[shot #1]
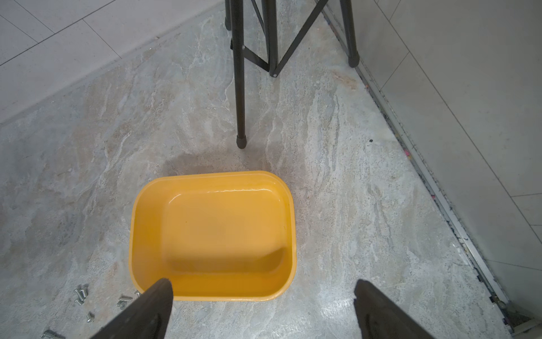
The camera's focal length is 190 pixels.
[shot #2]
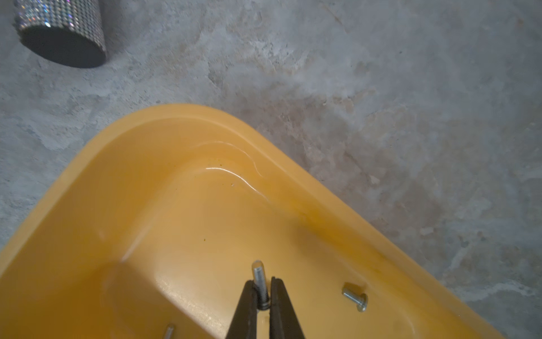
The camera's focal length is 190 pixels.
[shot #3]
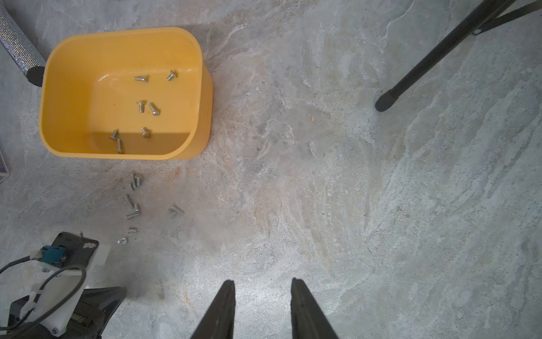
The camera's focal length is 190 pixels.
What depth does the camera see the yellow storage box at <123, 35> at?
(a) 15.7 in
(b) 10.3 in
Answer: b
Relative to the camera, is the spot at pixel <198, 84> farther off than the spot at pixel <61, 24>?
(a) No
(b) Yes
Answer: a
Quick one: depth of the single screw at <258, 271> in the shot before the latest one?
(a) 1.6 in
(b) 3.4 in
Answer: b
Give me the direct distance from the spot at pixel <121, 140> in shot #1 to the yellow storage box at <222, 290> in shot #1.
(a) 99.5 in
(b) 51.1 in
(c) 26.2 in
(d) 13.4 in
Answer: d
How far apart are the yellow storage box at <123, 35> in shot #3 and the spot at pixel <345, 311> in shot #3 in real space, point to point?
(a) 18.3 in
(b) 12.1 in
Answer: a
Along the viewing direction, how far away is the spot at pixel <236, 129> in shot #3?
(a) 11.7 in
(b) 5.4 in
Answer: a
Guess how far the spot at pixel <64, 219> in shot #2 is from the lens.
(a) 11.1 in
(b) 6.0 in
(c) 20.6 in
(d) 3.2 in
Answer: d
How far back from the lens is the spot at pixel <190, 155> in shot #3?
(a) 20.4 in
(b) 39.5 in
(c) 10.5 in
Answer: c
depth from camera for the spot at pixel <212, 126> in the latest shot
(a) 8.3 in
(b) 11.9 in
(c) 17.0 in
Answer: b
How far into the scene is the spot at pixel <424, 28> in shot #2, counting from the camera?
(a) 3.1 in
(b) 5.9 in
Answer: b
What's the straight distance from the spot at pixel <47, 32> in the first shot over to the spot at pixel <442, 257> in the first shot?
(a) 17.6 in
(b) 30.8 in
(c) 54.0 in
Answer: b
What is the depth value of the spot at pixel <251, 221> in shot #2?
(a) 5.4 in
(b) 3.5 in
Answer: a
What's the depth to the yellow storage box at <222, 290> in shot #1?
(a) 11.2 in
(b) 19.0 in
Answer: a
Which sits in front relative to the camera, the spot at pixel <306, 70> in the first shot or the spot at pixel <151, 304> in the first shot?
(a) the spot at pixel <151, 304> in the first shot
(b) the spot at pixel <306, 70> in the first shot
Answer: a
